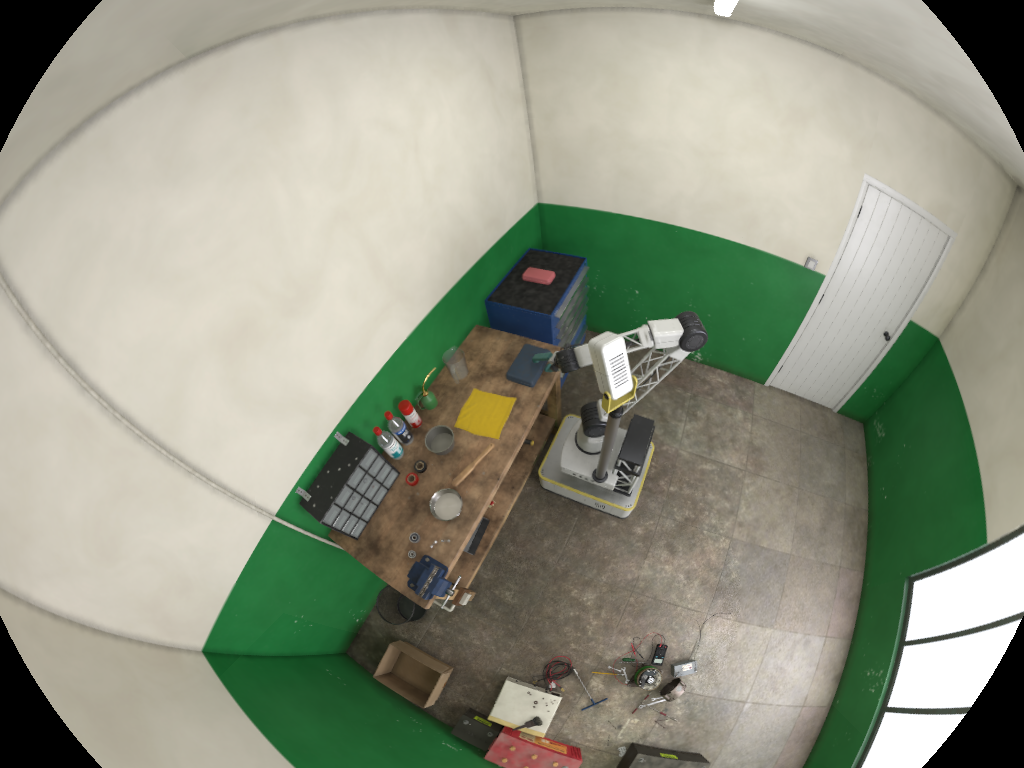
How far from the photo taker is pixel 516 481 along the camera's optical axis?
2109 mm

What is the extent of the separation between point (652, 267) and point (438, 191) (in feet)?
5.481

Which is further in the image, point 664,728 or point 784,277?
point 784,277

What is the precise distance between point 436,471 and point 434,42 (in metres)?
2.022

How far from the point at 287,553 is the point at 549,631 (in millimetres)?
1560

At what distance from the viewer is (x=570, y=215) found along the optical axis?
7.523 feet

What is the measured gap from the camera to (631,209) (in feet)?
6.634

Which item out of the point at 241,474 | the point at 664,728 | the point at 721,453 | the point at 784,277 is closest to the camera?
the point at 241,474

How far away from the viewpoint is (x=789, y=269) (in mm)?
1672

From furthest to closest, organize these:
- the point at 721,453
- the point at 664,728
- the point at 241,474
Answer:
the point at 721,453 > the point at 664,728 > the point at 241,474

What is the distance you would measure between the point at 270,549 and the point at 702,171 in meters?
3.010

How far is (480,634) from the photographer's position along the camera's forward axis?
1732 mm

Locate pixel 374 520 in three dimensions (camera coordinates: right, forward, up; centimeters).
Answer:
(-64.4, 140.9, -63.9)

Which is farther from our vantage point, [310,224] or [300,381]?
[300,381]

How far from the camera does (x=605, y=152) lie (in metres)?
1.777

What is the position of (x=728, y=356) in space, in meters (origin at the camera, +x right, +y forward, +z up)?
(1.878, 2.519, 0.238)

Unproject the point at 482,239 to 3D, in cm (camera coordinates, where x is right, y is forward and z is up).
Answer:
(-17.3, 186.4, 85.0)

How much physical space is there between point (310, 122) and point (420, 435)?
4.806 ft

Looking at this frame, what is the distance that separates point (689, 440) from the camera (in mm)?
2339

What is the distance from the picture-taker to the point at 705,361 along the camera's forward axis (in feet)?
8.864

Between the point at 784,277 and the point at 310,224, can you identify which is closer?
the point at 310,224

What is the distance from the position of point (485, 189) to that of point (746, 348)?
235.2cm

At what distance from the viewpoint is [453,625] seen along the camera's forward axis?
178.1 cm
